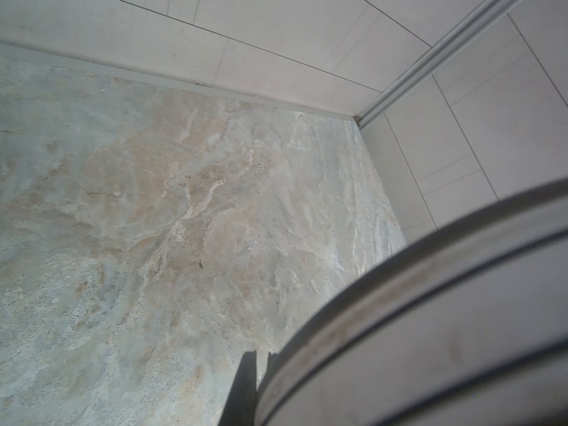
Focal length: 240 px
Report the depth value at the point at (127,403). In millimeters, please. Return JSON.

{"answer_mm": 204}

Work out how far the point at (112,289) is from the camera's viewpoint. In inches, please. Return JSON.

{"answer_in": 9}

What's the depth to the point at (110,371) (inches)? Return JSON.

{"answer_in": 8}

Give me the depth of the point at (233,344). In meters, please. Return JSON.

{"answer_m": 0.28}

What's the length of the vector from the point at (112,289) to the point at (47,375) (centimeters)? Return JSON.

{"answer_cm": 8}

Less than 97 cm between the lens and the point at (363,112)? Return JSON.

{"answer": true}

